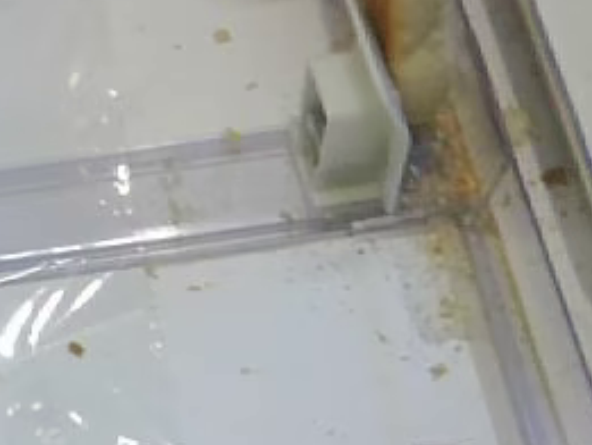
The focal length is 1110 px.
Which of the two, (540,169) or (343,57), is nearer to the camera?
(343,57)

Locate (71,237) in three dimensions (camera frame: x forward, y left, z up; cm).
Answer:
(30.4, 6.2, -0.4)

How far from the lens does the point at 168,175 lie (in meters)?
0.32

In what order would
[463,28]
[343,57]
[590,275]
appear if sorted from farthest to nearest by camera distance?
1. [463,28]
2. [590,275]
3. [343,57]

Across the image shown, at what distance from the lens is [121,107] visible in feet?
1.07

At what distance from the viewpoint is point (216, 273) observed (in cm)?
30.2

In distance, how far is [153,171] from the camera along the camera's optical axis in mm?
315

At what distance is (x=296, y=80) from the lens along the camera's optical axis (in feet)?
1.10

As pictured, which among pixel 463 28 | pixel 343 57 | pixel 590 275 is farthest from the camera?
pixel 463 28

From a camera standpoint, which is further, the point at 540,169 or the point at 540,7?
the point at 540,7

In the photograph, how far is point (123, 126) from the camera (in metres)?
0.32

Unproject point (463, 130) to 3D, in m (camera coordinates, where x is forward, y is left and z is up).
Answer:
(0.326, -0.047, 0.026)

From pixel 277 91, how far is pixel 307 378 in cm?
9.0

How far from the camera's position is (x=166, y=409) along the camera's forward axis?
28.1 cm

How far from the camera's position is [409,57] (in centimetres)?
27.2

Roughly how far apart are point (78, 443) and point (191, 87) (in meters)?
0.11

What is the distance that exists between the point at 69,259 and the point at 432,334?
0.10 meters

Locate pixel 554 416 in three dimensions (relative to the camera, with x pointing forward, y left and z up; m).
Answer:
(0.287, -0.063, -0.048)

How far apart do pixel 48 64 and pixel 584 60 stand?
6.13 inches

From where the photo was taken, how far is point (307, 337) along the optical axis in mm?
294

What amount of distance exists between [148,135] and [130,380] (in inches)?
3.00

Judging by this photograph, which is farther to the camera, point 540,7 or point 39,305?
point 540,7
